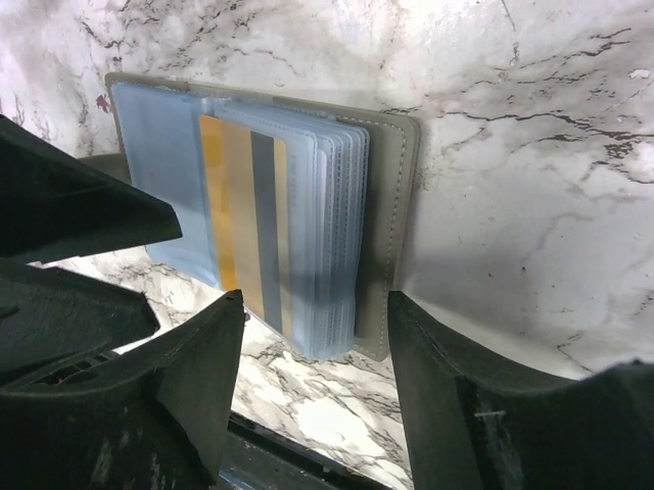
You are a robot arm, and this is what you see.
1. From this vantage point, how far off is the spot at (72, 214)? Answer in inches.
6.5 in.
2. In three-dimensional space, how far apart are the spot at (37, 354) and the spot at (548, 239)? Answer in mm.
156 mm.
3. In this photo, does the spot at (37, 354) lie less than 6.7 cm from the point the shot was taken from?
No.
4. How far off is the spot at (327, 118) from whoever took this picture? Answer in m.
0.136 m.
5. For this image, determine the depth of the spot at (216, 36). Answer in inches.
6.1 in.
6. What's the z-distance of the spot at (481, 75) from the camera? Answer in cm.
11.1 cm.
